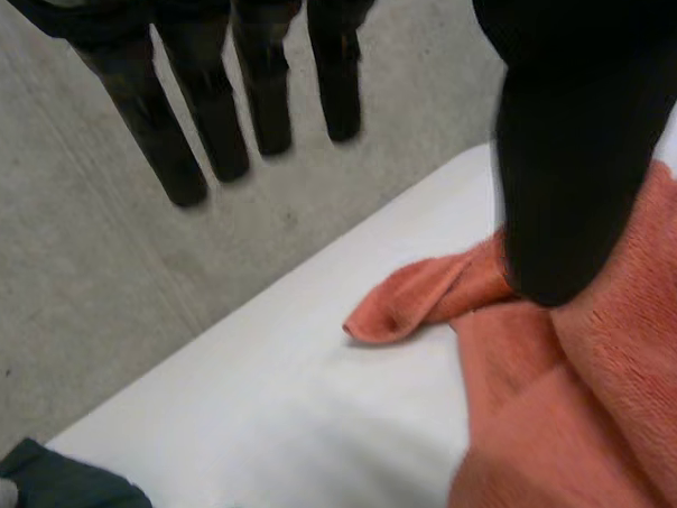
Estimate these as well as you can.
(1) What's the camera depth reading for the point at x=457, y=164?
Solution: Approximately 84.5 centimetres
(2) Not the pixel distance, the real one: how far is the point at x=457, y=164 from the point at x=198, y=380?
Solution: Approximately 61.1 centimetres
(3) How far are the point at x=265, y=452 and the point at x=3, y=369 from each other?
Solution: Approximately 40.5 centimetres
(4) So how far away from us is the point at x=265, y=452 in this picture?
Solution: Approximately 31.9 centimetres
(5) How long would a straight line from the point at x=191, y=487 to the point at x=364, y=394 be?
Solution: Approximately 14.5 centimetres
